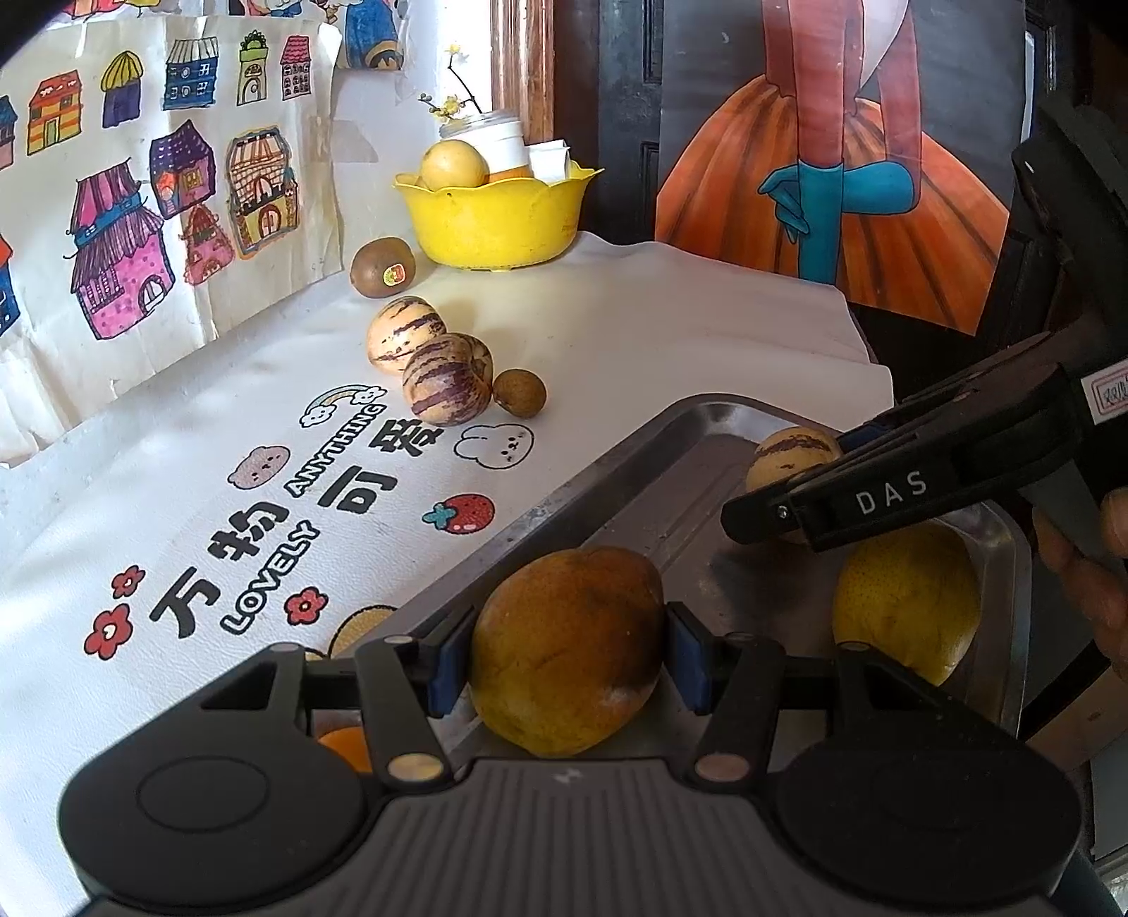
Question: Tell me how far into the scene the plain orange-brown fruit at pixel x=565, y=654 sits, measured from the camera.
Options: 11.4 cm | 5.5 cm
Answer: 11.4 cm

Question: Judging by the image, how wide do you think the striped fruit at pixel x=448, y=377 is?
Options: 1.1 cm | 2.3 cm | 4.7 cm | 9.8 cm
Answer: 4.7 cm

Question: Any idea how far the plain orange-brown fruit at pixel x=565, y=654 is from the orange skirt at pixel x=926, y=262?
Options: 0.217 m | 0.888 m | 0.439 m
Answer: 0.888 m

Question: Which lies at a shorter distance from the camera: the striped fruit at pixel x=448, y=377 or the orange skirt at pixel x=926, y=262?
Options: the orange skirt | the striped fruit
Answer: the striped fruit

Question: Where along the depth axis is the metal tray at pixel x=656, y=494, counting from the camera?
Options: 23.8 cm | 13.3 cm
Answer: 23.8 cm

